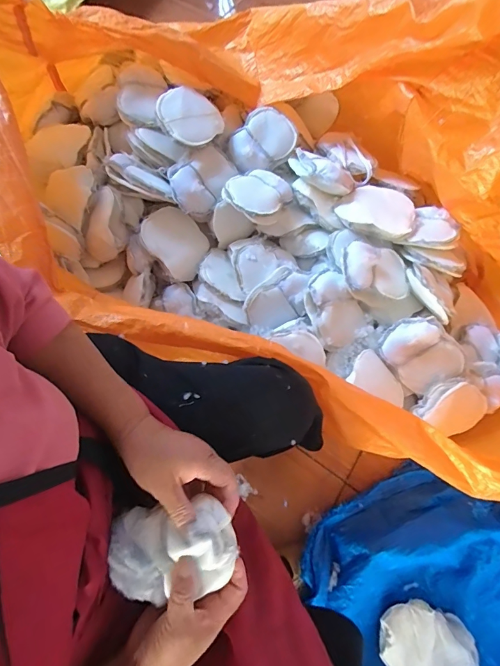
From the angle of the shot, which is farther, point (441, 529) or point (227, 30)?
point (227, 30)

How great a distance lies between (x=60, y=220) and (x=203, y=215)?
32.2cm

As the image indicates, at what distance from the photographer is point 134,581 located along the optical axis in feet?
1.200

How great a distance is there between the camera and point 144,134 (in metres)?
0.820

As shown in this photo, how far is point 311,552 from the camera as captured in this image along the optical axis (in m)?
0.810

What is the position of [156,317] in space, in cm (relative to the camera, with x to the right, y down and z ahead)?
(-16.2, -2.8, 63.5)

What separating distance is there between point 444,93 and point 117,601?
0.991 m

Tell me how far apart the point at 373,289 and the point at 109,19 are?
34.02 inches

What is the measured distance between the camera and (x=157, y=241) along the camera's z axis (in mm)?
842

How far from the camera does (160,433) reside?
401 mm

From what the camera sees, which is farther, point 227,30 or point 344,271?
point 227,30

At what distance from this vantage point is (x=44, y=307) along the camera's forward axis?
36.9 cm

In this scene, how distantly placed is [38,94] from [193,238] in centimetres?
53.5

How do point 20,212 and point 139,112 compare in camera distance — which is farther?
point 139,112

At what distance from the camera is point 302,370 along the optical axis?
2.087 ft

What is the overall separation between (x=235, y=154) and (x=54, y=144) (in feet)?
1.468

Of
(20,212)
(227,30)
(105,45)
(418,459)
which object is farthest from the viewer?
(227,30)

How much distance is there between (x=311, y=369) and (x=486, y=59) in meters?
0.702

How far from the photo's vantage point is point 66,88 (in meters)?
0.933

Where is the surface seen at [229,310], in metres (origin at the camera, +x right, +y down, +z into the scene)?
(-0.052, -0.056, 0.884)

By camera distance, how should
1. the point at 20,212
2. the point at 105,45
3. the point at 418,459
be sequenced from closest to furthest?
the point at 20,212 < the point at 418,459 < the point at 105,45

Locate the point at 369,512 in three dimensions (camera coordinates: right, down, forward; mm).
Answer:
(256, 388, 884)

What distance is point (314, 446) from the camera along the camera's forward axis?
0.746m
